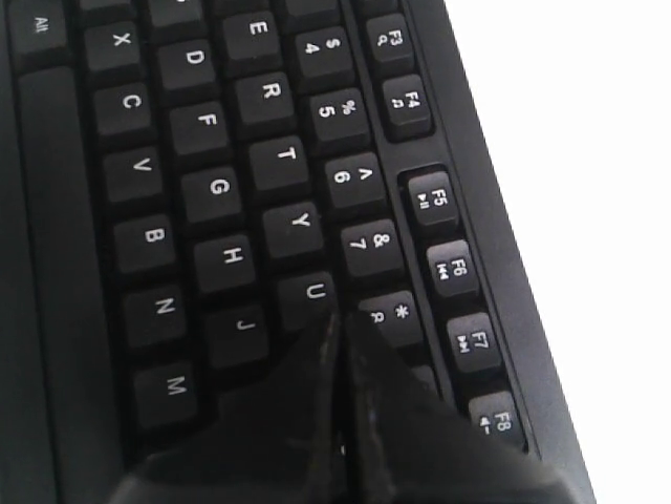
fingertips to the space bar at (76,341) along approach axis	11 mm.
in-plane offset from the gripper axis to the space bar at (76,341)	Left 65 mm and up 3 mm.
